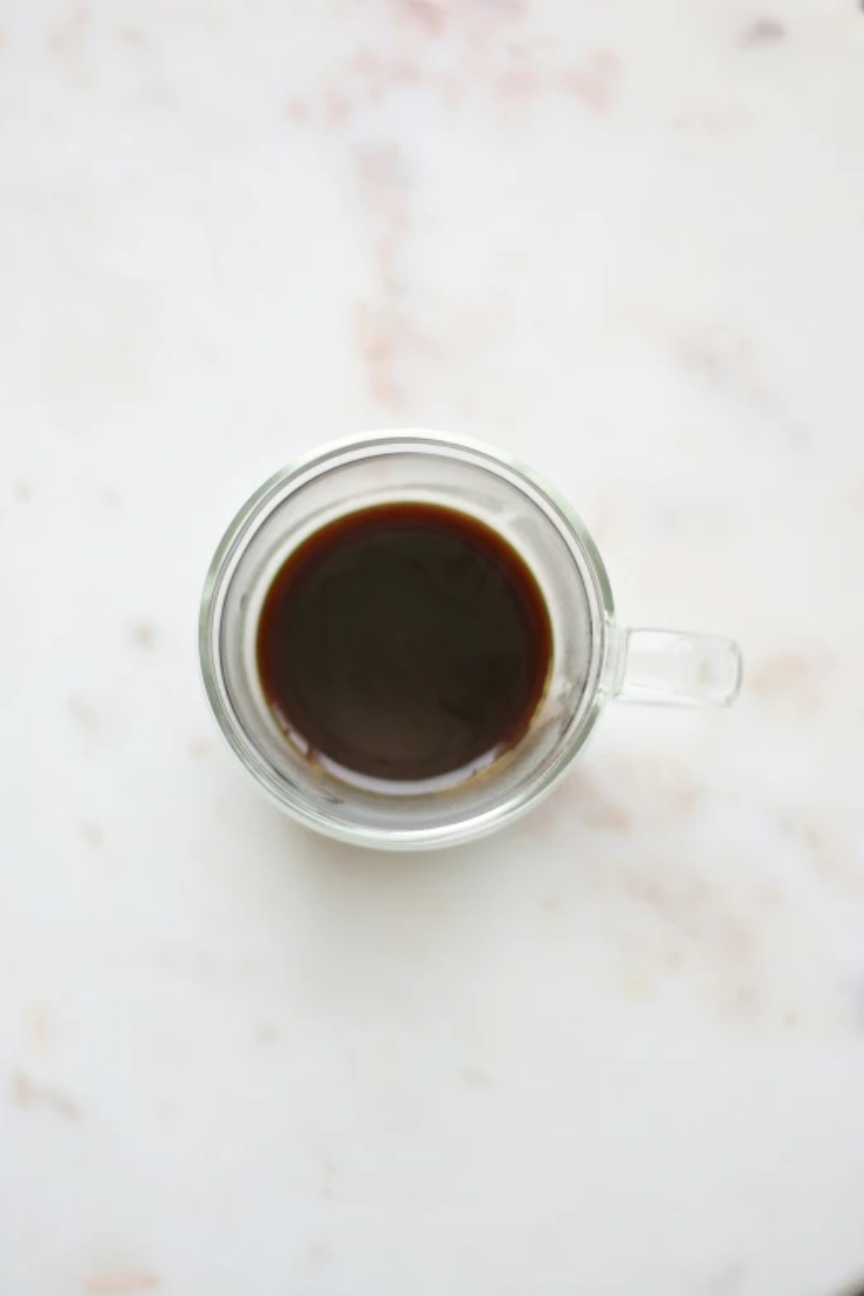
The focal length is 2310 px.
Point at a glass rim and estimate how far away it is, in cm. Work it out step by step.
Pixel: (259, 518)
Endpoints: (341, 439), (451, 843)
Size in pixels = √((451 − 341)² + (843 − 439)²) = 419 px
Physical size ≈ 8.5 cm
Depth = focal length × physical size / size in pixels = 2310 × 8.5 / 419 = 46.9 cm
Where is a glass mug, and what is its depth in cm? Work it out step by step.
Pixel: (566, 600)
Endpoints: (204, 604), (740, 679)
Size in pixels = √((740 − 204)² + (679 − 604)²) = 541 px
Physical size ≈ 11.1 cm
Depth = focal length × physical size / size in pixels = 2310 × 11.1 / 541 = 47.4 cm
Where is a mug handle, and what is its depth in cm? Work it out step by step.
Pixel: (677, 669)
Endpoints: (616, 664), (742, 674)
Size in pixels = √((742 − 616)² + (674 − 664)²) = 126 px
Physical size ≈ 2.5 cm
Depth = focal length × physical size / size in pixels = 2310 × 2.5 / 126 = 45.8 cm
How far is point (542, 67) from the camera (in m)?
0.490
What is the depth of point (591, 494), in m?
0.491
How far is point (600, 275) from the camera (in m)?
0.491
